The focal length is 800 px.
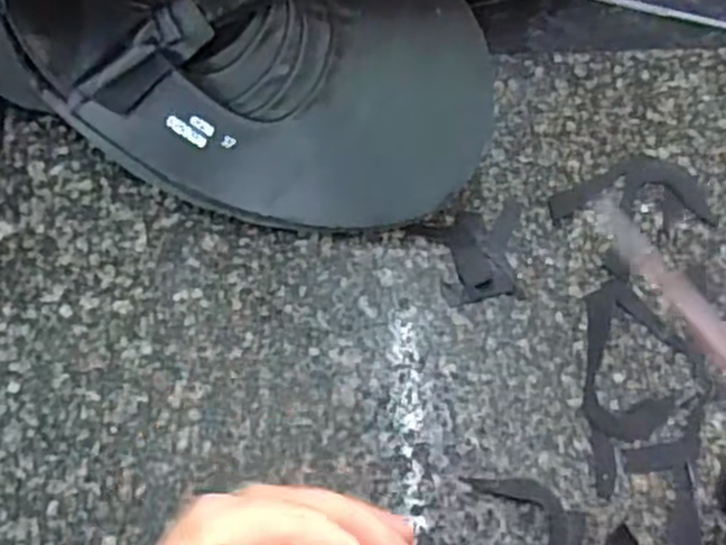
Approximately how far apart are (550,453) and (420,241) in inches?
4.76

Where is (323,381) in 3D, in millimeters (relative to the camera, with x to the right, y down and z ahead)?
(-16, 50, 369)

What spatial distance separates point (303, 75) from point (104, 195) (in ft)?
0.383

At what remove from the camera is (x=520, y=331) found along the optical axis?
0.373 m

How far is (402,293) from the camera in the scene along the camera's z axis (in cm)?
38.5

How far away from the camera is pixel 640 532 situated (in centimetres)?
32.9

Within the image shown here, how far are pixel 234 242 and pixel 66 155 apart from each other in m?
0.101

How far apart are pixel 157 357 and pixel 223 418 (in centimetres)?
4.4

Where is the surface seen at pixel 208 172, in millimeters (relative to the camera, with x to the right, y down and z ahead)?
(-72, -48, 401)

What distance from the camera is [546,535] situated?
33.3 cm

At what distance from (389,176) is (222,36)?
114 mm

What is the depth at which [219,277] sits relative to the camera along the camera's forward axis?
39.5 centimetres

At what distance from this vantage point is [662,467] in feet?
1.117

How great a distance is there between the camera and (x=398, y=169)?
382 mm

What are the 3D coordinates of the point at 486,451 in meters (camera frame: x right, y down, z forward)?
(0.056, 0.080, 0.350)

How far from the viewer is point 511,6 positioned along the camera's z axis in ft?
1.562

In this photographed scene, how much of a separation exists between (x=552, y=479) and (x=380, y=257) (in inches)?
5.27

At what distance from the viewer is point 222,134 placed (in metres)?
0.402
